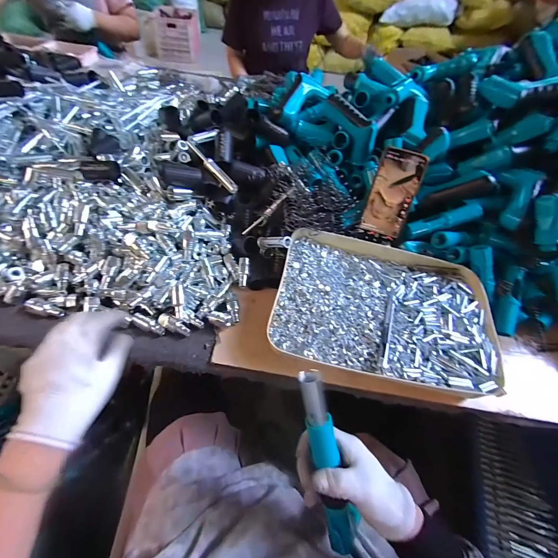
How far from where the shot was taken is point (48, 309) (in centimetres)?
40.5

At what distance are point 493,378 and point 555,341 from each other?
0.210 metres

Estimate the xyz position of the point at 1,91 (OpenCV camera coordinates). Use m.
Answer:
(-0.680, -0.458, 0.627)

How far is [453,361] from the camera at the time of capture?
382 mm

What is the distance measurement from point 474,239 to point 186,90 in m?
1.078

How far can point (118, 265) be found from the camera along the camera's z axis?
0.419 meters

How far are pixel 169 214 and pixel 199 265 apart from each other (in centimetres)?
10.0

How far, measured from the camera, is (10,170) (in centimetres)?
56.0

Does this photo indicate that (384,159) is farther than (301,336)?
Yes

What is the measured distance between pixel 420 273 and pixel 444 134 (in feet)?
0.801

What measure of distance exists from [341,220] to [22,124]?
817 mm

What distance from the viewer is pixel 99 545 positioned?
0.542 metres

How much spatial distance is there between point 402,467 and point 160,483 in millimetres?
405

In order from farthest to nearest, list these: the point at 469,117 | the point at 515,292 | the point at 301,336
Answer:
1. the point at 469,117
2. the point at 515,292
3. the point at 301,336

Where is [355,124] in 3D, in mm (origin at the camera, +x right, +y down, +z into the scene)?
(144, -293, 508)

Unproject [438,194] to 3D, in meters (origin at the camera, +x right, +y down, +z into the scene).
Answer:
(0.286, -0.154, 0.493)

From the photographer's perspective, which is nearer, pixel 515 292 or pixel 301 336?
pixel 301 336

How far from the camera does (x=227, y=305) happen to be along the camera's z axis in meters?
0.433

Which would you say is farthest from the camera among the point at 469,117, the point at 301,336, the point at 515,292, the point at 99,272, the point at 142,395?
the point at 142,395

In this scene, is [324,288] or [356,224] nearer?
[324,288]

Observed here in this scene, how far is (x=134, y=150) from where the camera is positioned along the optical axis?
615 mm

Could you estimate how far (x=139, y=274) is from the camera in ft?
1.346

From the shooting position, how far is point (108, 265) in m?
0.417
